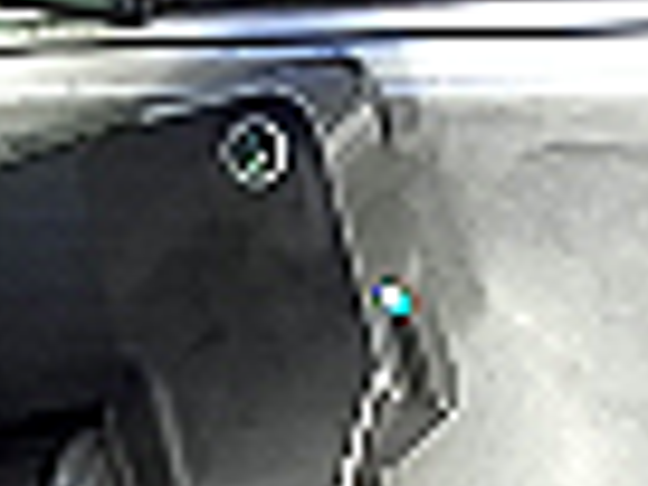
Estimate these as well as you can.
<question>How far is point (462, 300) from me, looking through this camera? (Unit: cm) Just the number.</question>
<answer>90.8</answer>
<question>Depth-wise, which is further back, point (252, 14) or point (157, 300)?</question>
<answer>point (252, 14)</answer>
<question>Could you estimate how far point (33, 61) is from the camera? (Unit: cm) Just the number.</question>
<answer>100.8</answer>
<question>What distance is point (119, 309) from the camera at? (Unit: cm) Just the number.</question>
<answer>74.3</answer>
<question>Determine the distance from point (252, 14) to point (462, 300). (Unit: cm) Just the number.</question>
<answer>37.8</answer>
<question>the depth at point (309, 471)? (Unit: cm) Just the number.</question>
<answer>70.1</answer>
